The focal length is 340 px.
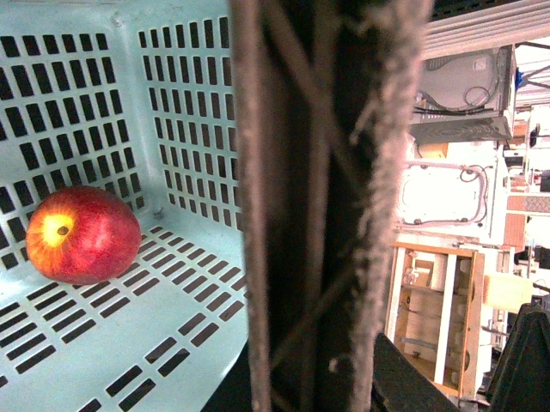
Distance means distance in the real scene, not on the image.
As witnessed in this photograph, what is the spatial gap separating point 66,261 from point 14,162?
0.085m

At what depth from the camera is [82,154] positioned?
0.949 feet

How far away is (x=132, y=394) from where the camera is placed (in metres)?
0.215

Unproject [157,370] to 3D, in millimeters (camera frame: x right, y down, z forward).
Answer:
(-79, 108, 228)

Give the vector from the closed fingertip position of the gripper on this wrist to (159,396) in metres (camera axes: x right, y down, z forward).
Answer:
(-0.082, 0.097, 0.114)

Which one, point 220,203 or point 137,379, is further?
point 220,203

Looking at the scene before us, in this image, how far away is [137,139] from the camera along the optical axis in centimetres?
32.6

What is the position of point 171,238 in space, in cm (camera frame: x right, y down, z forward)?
(-10.3, 2.8, 34.0)

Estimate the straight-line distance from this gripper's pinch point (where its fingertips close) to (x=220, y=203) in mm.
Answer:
223

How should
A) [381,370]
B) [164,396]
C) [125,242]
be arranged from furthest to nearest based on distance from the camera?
[125,242]
[164,396]
[381,370]

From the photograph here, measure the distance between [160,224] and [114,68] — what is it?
0.152 meters

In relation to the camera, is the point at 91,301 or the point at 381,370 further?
the point at 91,301

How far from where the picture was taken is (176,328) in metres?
0.255

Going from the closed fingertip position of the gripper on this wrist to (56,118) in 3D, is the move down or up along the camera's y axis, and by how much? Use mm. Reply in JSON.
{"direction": "up", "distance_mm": 93}

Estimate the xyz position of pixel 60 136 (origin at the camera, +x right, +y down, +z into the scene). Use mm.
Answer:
(-173, -59, 273)

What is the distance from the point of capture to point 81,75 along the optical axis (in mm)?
273

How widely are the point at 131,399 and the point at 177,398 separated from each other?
0.028m

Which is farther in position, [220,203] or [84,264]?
[220,203]

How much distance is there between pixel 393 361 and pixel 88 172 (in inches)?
11.76

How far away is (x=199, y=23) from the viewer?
0.249m

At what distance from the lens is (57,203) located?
0.251 meters

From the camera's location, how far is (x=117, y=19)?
27.7 cm

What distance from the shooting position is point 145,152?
334 mm

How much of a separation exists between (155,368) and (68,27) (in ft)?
0.849

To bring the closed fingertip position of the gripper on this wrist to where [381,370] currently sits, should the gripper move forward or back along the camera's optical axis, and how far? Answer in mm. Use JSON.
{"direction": "back", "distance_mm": 27}

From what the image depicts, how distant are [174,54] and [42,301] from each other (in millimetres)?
223

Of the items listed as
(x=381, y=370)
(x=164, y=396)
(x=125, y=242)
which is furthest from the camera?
(x=125, y=242)
